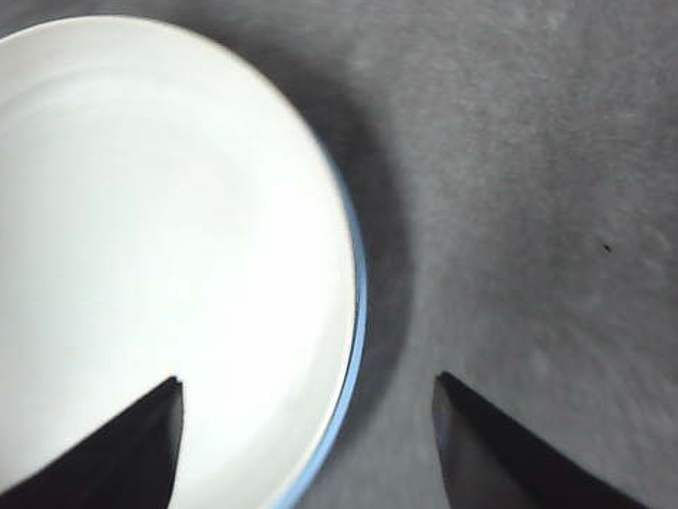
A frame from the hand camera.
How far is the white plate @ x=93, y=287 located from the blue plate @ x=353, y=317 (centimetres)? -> 11.2
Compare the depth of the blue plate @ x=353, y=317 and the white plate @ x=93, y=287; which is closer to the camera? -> blue plate
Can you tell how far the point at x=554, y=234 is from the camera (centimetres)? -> 21.9
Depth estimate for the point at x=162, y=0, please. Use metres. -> 0.274
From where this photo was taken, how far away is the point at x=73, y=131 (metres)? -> 0.260
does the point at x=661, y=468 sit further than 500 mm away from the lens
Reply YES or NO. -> NO
